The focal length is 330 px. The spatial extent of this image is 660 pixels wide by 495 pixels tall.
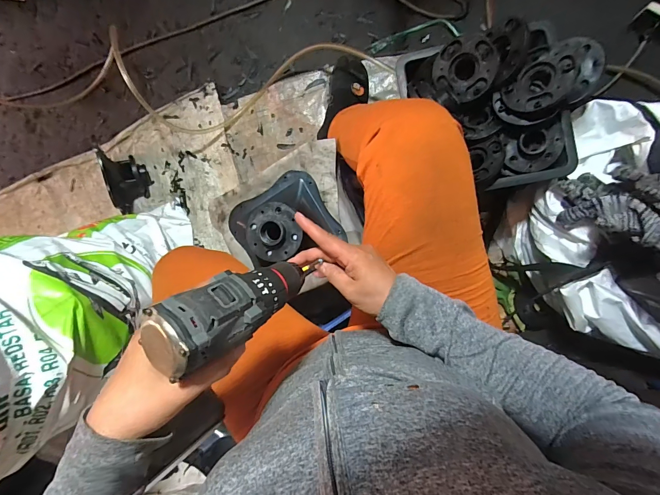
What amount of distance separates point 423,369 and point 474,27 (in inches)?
32.36

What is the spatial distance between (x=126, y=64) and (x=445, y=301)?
3.537 ft

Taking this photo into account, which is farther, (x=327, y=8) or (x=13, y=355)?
(x=327, y=8)

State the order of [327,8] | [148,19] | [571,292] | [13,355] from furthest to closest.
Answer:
[148,19], [327,8], [571,292], [13,355]

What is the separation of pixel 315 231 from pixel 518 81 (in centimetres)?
41.8

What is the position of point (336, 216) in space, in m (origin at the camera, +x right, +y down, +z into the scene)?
(0.013, -0.056, 0.596)

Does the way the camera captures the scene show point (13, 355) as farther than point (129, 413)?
Yes

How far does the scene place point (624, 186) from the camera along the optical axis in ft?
1.650

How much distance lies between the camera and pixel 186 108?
90.6 cm

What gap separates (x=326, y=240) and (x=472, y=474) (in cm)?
24.7

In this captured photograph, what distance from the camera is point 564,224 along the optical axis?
0.566m

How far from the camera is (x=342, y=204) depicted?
60.4 cm

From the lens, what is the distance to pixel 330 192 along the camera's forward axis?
1.959 feet

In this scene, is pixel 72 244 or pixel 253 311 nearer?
pixel 253 311

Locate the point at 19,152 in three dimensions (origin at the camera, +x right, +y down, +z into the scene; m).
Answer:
(-0.945, -0.290, 1.012)

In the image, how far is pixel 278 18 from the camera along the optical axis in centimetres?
85.4

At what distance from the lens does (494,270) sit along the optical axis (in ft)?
2.624

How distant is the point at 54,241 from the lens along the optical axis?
0.600 m

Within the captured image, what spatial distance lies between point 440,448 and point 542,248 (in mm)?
545

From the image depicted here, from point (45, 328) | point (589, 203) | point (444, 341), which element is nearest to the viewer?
point (444, 341)

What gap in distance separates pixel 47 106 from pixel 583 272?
1.419 metres

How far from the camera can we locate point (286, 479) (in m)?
0.199

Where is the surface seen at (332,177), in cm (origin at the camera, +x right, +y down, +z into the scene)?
(0.4, -12.8, 60.2)
